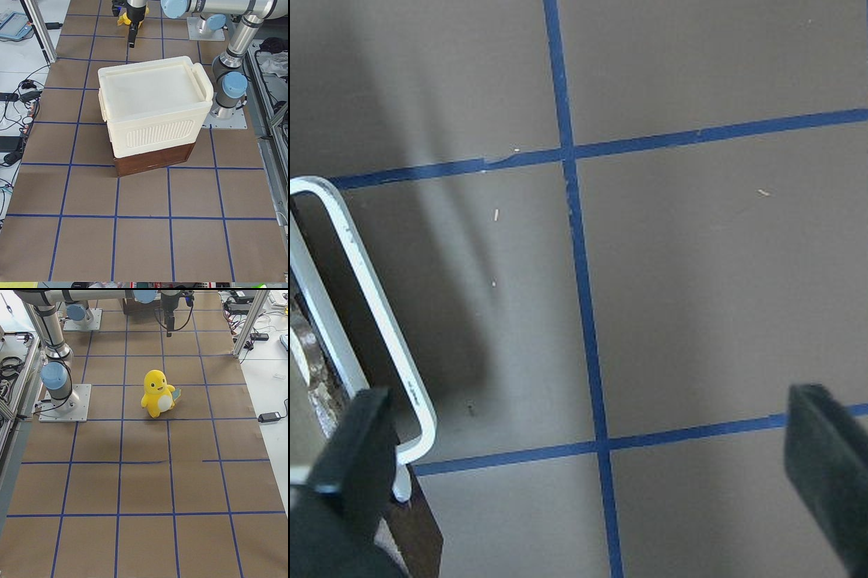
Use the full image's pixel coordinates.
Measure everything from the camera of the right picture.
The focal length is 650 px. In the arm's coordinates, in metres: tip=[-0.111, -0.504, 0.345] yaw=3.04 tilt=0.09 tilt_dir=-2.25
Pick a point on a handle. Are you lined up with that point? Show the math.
Handle: pixel (381, 300)
Where the gripper would land: (546, 233)
Offset right in the image ≈ -0.091 m
Offset up in the image ≈ -0.014 m
Image right, in the arm's axes = (cos(yaw), sin(yaw)) = (cos(3.04), sin(3.04)) = (-0.995, 0.101)
Image up, in the arm's axes = (-sin(yaw), cos(yaw)) = (-0.101, -0.995)
Move = offset right * image right + offset up * image up = -0.091 * (-0.995, 0.101) + (-0.014) * (-0.101, -0.995) = (0.092, 0.005) m
Goal = tip + move = (-0.111, -0.504) + (0.092, 0.005) = (-0.019, -0.499) m
Length of the move = sqrt(0.092^2 + 0.005^2) = 0.092 m
Lined up (within 0.02 m)? 0.092 >= 0.02, so no
